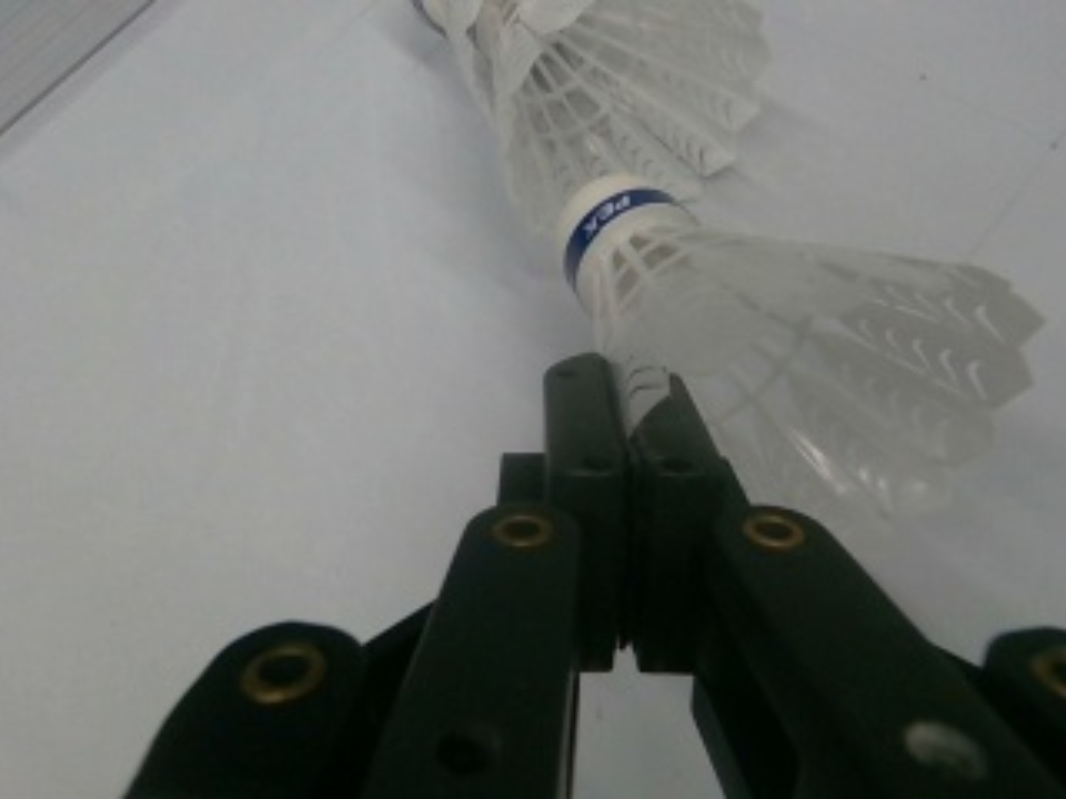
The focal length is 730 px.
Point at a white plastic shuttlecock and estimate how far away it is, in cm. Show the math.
Location: (841, 351)
Opposite edges: (590, 316), (990, 420)
Size in pixels = √((990 − 590)² + (420 − 316)²) = 413 px
Physical size ≈ 7.5 cm
Distance = focal length × physical size ÷ size in pixels = 730 × 7.5 ÷ 413 = 13.3 cm
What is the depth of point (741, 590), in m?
0.066
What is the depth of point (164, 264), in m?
0.197
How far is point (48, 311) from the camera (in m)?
0.197
